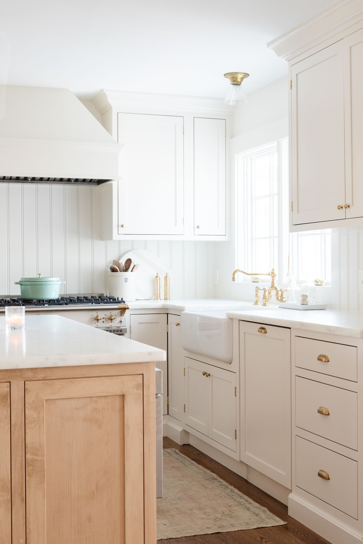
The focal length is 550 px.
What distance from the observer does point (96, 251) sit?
4.50 metres

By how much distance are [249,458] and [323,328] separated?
103 cm

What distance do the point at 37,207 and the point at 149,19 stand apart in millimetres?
1944

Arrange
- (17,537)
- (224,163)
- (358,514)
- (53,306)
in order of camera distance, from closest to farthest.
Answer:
1. (17,537)
2. (358,514)
3. (53,306)
4. (224,163)

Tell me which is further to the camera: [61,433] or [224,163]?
[224,163]

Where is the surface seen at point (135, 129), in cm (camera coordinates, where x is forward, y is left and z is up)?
(421, 35, 108)

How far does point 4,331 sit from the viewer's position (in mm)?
2139

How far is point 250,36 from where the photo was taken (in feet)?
10.1

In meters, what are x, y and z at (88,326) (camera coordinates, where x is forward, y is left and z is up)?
(2.31, 0.39, -0.23)

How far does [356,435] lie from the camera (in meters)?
2.20

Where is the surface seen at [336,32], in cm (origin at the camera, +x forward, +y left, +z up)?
(272, -76, 118)

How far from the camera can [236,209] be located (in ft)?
14.6

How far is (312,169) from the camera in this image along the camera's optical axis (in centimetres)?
292

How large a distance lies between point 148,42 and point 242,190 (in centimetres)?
157

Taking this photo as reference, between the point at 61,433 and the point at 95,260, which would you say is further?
the point at 95,260

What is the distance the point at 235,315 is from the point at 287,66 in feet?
5.38

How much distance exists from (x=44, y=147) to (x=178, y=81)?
3.41ft

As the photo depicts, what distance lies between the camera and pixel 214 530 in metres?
2.53

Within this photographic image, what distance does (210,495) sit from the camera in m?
2.91

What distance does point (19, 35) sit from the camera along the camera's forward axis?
10.1 ft

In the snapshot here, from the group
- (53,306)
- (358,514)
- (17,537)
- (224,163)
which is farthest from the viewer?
(224,163)

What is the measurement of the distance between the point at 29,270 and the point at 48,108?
1.25 meters

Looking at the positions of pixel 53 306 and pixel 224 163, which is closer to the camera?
pixel 53 306
